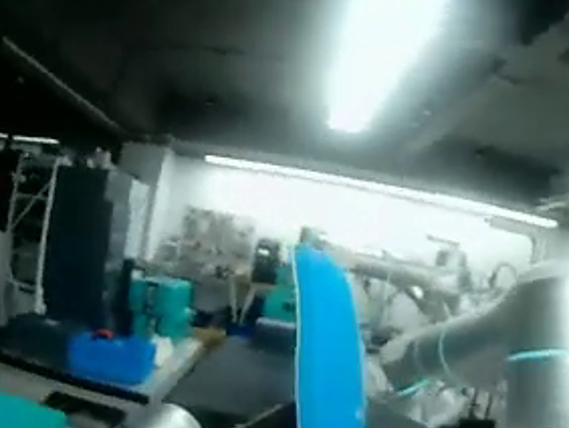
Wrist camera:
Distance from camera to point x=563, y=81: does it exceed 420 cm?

No

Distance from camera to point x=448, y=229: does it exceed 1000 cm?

No

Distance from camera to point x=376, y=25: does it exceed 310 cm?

No

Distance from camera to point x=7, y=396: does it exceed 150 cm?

No

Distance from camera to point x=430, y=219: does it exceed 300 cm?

Yes

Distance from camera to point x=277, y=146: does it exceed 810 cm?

No

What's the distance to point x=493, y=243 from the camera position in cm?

542

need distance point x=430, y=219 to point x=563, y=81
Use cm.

283

